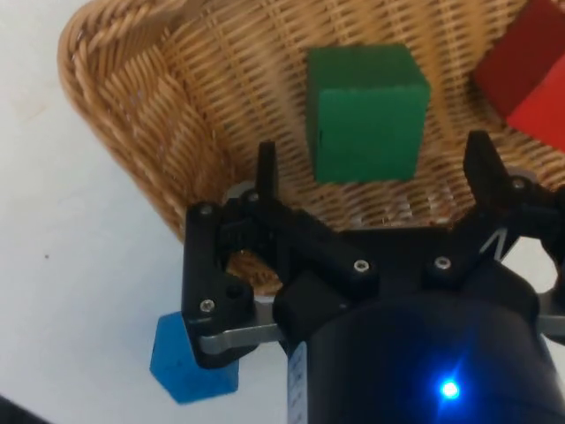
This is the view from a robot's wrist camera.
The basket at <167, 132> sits 10.7 inches from the camera.
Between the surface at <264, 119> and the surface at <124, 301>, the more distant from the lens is the surface at <124, 301>.
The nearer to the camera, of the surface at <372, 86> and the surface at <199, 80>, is the surface at <372, 86>.
